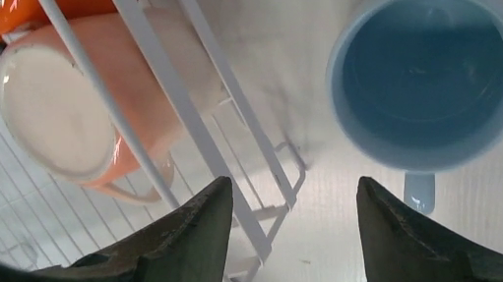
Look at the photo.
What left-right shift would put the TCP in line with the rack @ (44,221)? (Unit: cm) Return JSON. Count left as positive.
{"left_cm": 29.3}
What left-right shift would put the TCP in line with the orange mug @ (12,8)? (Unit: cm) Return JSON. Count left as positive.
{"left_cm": 13.0}
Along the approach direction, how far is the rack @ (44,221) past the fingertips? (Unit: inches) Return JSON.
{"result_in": 4.7}
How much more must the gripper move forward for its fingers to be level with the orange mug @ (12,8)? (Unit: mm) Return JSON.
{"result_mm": 75}
